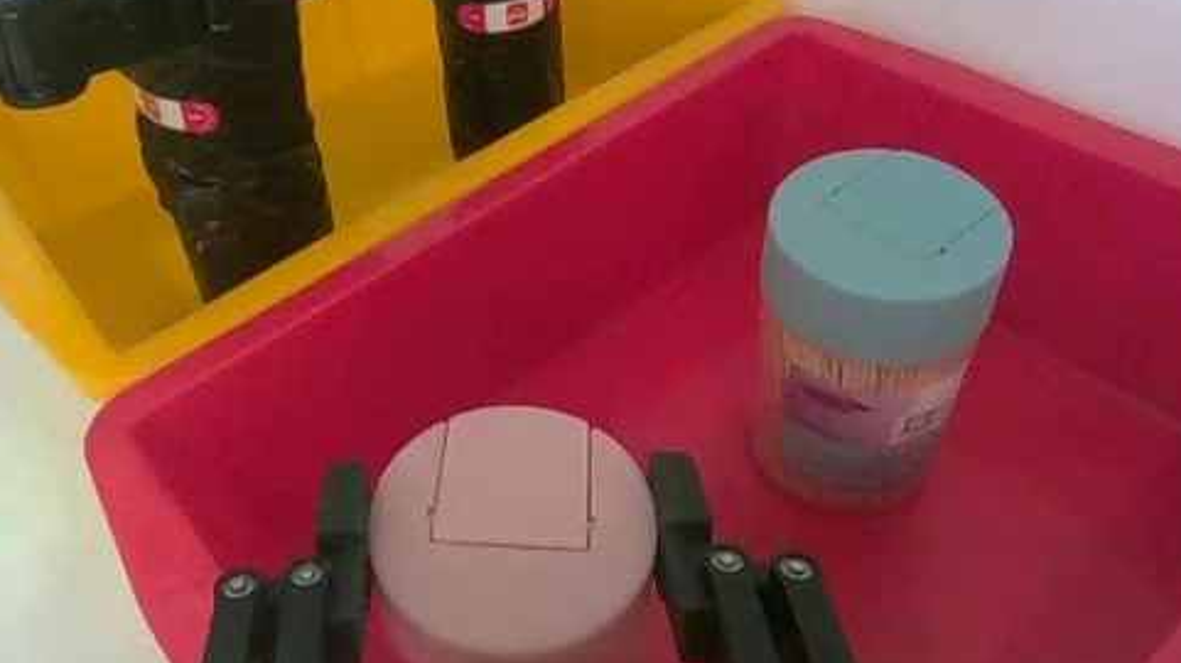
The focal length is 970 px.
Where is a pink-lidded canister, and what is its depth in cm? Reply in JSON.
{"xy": [507, 551], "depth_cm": 15.6}
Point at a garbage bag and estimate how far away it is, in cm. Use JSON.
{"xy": [212, 109], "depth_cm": 25.5}
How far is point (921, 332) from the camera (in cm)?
19.3
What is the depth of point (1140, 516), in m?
0.23
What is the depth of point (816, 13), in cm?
31.5
